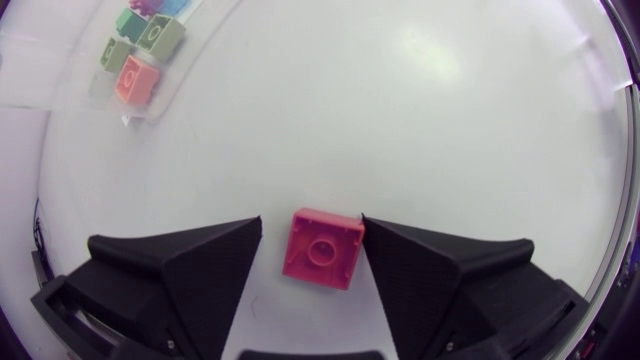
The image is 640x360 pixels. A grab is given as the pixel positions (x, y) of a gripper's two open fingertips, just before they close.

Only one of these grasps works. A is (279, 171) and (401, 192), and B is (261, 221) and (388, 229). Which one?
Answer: B

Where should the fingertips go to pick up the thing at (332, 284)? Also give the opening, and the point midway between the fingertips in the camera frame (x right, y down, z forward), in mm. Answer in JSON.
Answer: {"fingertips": [[273, 231], [377, 256]], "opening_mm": 56, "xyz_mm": [7, 42, 110]}

